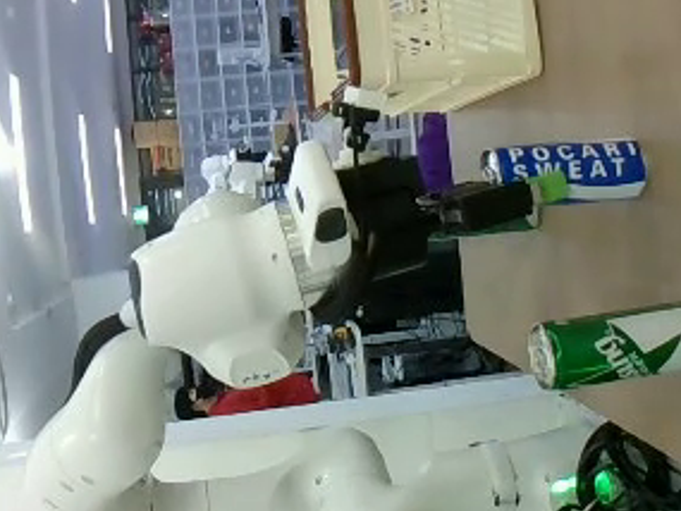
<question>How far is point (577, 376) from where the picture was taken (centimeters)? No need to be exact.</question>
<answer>60 centimeters, roughly.</answer>
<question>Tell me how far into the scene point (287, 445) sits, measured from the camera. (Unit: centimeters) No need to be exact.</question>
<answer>The depth is 195 centimeters.</answer>
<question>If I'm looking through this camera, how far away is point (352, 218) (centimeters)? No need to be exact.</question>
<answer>Its depth is about 64 centimeters.</answer>
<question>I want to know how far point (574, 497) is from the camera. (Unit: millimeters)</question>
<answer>About 1048 millimeters from the camera.</answer>
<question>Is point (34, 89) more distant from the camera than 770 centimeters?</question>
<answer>no</answer>
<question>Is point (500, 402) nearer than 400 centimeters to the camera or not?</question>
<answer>yes</answer>
